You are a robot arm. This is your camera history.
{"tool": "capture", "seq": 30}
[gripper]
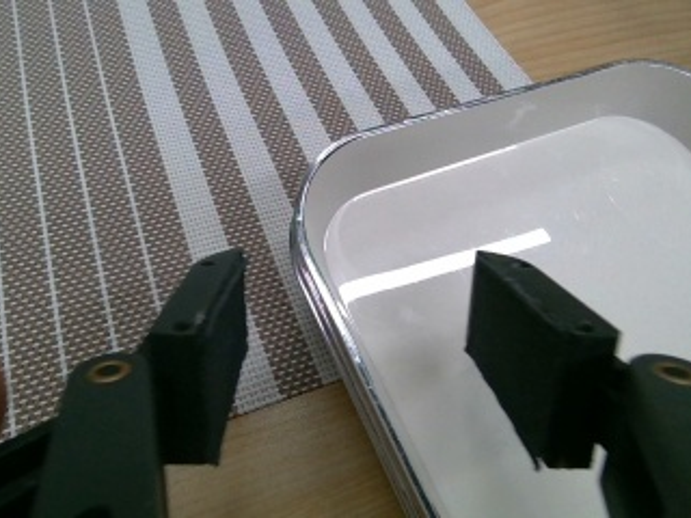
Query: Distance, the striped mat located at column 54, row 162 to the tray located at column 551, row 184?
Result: 16.2 centimeters
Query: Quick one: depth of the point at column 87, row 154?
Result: 14.4 centimeters
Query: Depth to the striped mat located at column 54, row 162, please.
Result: 14.0 centimeters
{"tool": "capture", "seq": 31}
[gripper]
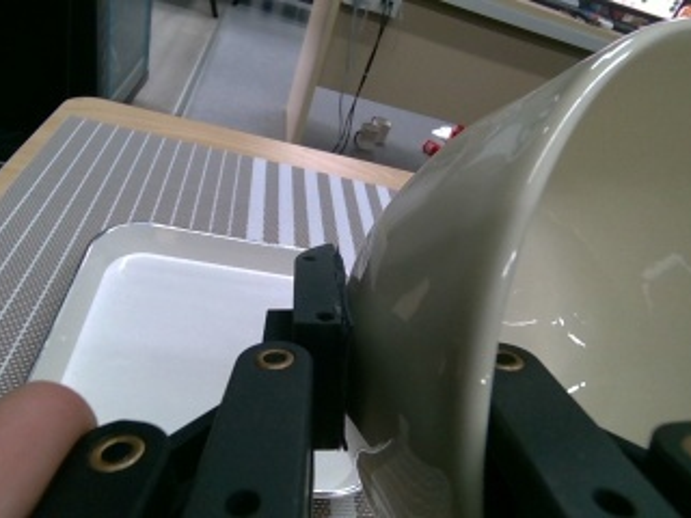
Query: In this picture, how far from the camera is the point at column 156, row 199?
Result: 31.7 centimeters
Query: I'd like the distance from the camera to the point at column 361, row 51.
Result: 145.3 centimeters
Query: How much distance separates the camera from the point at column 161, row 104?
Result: 180.0 centimeters
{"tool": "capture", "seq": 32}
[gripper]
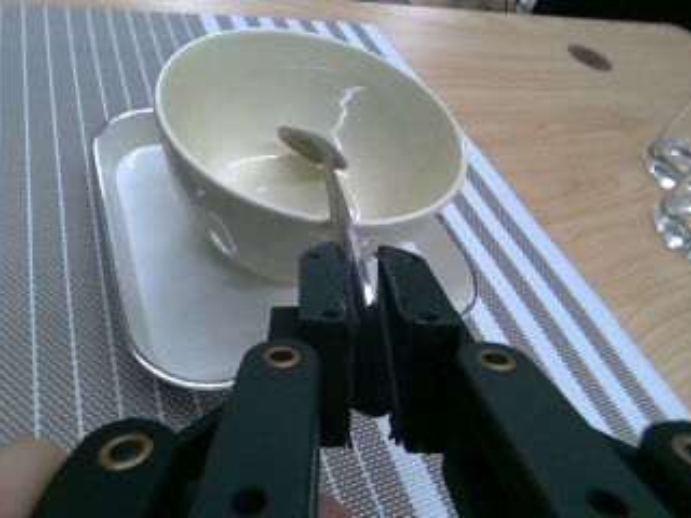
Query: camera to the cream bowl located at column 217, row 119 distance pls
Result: 20.3 centimeters
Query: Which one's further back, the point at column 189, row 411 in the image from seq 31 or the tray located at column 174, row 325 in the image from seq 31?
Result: the tray located at column 174, row 325 in the image from seq 31
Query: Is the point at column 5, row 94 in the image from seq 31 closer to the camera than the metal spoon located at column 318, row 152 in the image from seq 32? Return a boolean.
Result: false
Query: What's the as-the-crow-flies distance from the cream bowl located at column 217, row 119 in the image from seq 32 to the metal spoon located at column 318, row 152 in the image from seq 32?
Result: 5.1 centimeters
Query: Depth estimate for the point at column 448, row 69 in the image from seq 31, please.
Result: 149.9 centimeters
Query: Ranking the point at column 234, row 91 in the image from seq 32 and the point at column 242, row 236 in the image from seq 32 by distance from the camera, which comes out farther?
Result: the point at column 234, row 91 in the image from seq 32
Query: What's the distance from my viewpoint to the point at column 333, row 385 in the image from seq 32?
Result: 7.9 centimeters
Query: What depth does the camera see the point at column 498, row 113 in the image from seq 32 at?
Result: 36.1 centimeters
